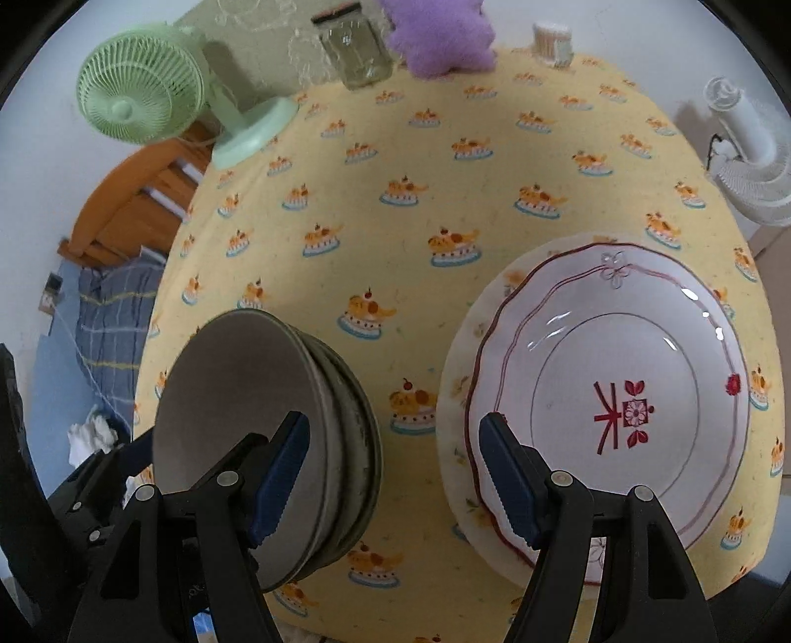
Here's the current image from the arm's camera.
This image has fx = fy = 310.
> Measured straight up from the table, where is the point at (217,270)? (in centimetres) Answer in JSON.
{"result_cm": 0.0}
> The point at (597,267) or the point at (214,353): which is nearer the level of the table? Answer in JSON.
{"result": "point at (597,267)"}
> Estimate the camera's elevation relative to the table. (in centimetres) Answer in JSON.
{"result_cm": 19.0}
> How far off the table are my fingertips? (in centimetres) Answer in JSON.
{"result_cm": 6.1}
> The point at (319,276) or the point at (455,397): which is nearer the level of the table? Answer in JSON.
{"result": "point at (319,276)"}
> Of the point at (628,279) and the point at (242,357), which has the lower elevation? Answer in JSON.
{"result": "point at (628,279)"}
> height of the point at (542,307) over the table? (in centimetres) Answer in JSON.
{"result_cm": 4.6}
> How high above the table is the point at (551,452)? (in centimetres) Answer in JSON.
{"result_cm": 2.4}
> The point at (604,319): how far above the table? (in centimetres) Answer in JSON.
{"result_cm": 3.0}
